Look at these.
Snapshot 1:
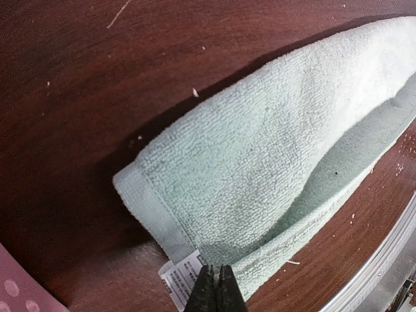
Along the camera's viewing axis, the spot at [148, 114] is 0.097 m out.
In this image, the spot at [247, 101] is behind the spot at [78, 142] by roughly 0.021 m.
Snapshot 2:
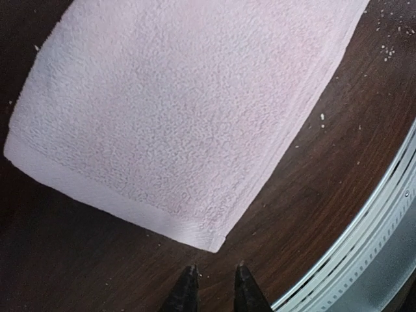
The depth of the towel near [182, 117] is 0.119 m.
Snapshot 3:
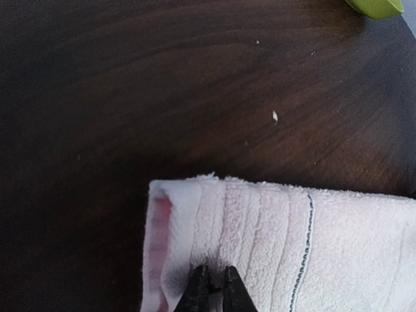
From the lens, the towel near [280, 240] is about 0.104 m away.
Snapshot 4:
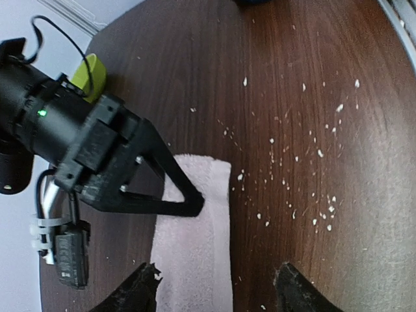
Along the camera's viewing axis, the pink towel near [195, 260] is 0.151 m out.
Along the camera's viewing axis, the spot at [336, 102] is 0.172 m out.
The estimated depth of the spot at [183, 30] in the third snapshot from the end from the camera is 0.105 m.
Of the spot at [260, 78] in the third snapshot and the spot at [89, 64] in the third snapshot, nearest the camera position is the spot at [89, 64] in the third snapshot.
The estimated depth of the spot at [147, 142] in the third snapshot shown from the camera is 0.099 m.
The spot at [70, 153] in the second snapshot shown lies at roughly 0.105 m from the camera.
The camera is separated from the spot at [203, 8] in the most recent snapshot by 0.306 m.
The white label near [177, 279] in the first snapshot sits 0.099 m from the camera.
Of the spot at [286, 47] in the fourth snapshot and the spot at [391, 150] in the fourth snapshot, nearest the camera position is the spot at [391, 150] in the fourth snapshot.
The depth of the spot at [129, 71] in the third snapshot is 0.101 m.
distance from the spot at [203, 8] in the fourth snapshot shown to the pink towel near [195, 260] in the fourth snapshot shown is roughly 0.367 m
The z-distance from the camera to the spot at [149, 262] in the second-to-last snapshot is 0.089 m.
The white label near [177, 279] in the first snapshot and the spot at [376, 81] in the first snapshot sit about 0.224 m from each other.
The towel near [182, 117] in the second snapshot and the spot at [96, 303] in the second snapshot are 0.161 m apart.
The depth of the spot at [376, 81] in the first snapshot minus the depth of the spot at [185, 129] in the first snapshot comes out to 0.056 m.
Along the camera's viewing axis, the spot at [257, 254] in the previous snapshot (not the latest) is 0.099 m out.
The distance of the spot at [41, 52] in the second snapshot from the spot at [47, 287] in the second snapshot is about 0.168 m.
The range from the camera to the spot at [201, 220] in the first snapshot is 0.109 m.
